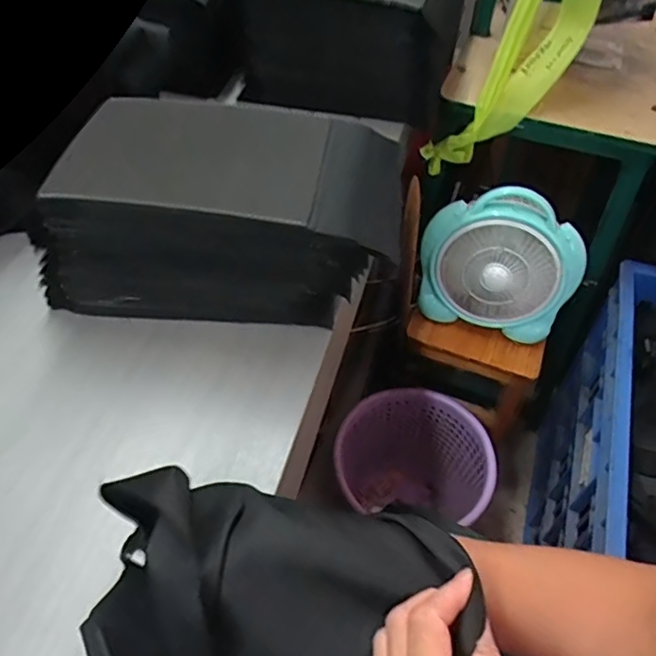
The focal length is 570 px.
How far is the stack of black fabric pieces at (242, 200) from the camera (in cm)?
54.3
